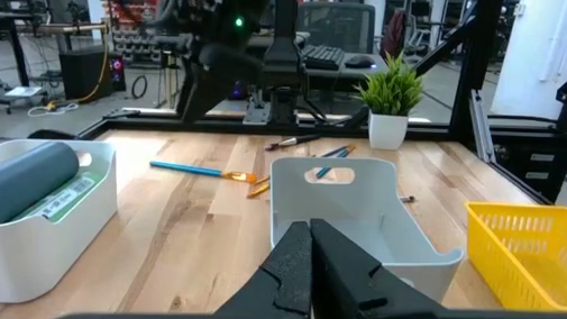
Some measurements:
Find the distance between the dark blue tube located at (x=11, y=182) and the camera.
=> 336 millimeters
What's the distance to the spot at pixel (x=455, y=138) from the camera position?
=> 736 millimeters
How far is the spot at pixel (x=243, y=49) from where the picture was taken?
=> 393 millimeters
